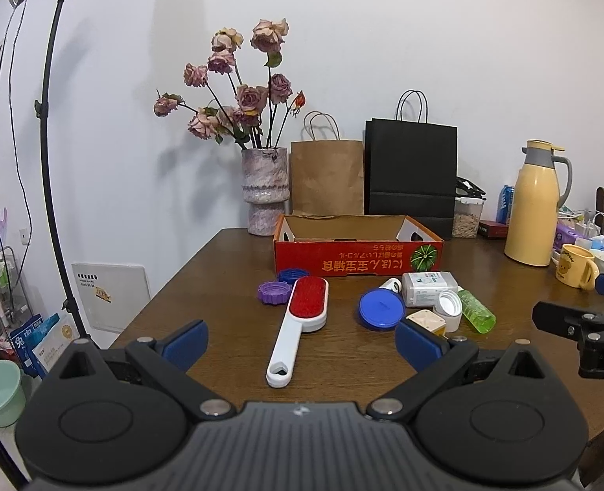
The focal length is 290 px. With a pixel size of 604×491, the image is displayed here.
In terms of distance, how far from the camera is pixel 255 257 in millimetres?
650

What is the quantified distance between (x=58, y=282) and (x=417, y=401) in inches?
60.80

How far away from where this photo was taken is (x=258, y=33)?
457mm

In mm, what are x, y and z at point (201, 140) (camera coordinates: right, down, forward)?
(-314, -329, 837)

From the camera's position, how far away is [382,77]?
752 millimetres

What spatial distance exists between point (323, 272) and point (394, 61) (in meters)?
0.680

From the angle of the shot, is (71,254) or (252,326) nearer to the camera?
(252,326)

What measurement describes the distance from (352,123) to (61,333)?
1.508 m

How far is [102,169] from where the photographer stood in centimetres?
87.0

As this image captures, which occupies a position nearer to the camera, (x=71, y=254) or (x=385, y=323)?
(x=385, y=323)

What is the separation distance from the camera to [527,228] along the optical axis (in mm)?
561

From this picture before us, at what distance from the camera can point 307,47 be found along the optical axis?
73.3cm

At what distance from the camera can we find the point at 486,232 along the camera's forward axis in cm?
78.1

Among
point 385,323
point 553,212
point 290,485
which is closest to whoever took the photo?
point 290,485

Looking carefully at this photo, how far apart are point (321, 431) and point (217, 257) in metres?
0.624

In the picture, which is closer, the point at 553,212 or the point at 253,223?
the point at 553,212

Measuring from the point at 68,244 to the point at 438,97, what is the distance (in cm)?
151.3

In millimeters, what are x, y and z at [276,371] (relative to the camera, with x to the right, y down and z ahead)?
(-28, 134, 294)

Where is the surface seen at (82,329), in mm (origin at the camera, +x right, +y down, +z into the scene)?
(-677, 255, 690)

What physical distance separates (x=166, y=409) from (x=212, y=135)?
2.937 ft

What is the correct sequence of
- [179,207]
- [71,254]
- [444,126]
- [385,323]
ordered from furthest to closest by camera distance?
[71,254]
[179,207]
[444,126]
[385,323]

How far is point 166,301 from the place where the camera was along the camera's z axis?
450 millimetres

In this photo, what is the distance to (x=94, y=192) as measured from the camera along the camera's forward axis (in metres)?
0.898
